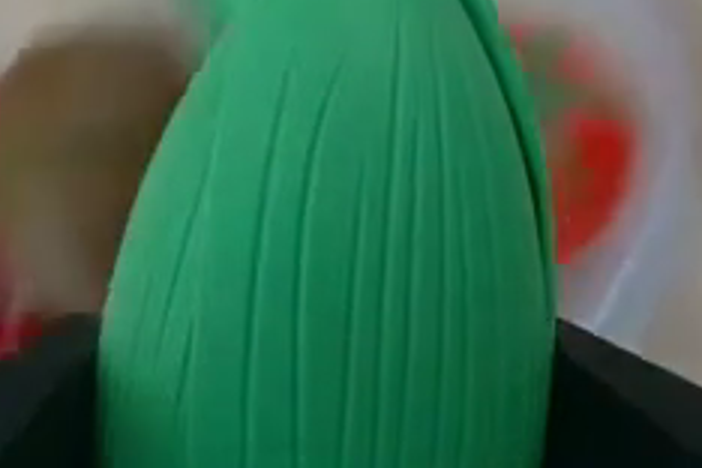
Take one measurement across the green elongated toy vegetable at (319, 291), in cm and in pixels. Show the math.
Real size ~ 4.2 cm
Opposite edges: (112, 291), (553, 291)
Apparent size = 553 - 112 = 441 px
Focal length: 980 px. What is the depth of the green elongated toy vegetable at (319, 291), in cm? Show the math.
Distance = focal length * real size / apparent size = 980 * 4.2 / 441 = 9.3 cm
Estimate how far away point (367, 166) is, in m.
0.087
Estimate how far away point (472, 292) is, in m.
0.087
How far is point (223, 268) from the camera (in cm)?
8.7
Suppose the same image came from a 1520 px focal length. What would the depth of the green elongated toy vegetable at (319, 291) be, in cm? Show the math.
Distance = focal length * real size / apparent size = 1520 * 4.2 / 441 = 14.5 cm
